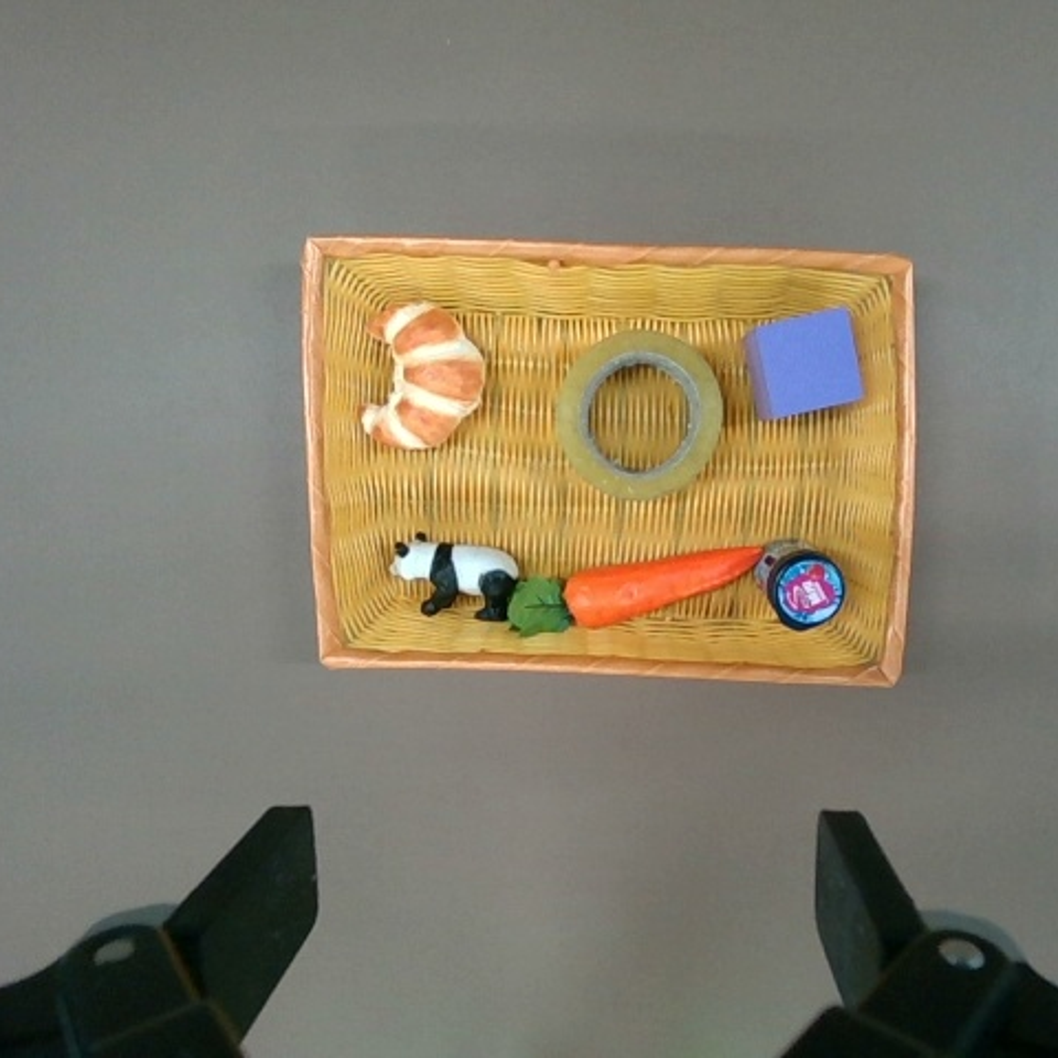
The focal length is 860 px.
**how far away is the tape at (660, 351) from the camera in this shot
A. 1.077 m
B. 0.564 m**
B

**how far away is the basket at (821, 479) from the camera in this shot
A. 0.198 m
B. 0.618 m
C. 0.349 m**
B

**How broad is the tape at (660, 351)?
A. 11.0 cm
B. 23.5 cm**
A

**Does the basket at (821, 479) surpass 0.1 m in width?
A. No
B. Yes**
B

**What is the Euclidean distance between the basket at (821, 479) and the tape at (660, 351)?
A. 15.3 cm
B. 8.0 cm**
A

